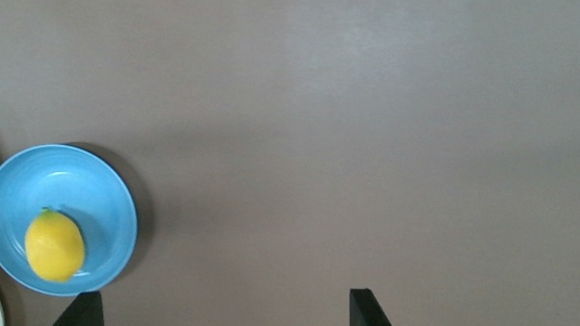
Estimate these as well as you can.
What's the camera depth reading for the blue plate?
(A) 21.1 inches
(B) 35.7 inches
Answer: (A)
How wide is the lemon, for grasping purposes?
(A) 6.3 inches
(B) 4.5 inches
(C) 3.2 inches
(D) 2.3 inches
Answer: (C)
What's the distance from my viewpoint to the lemon?
(A) 19.4 inches
(B) 9.1 inches
Answer: (A)
Let me check the distance from the lemon at pixel x=54, y=246 to the blue plate at pixel x=68, y=177.
(A) 3.6 inches
(B) 7.4 inches
Answer: (A)
